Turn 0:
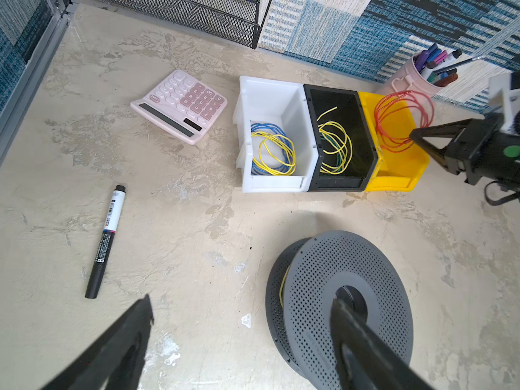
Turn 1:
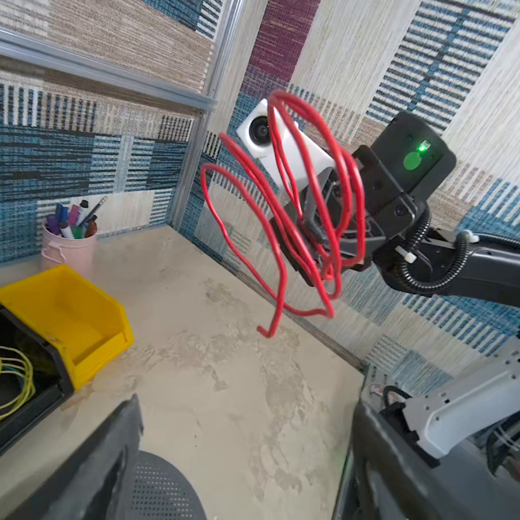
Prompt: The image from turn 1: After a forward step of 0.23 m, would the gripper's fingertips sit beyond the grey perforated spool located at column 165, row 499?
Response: yes

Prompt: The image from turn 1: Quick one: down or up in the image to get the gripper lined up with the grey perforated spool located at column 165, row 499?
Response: down

